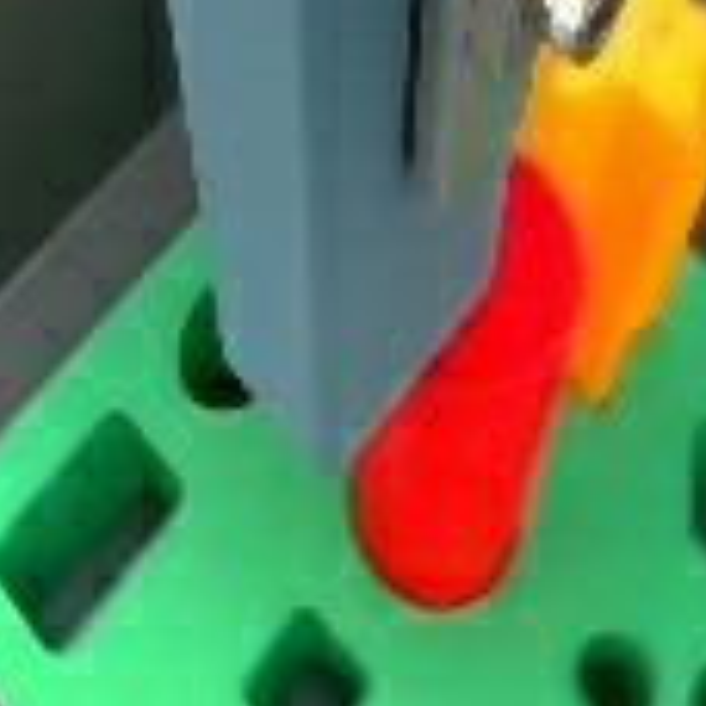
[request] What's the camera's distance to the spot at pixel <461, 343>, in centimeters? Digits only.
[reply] 20.7
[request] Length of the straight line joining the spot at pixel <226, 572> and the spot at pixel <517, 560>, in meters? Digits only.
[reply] 0.085
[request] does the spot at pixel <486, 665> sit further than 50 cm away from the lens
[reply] No
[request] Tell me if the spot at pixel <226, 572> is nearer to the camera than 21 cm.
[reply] No
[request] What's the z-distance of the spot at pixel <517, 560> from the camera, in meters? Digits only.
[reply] 0.290
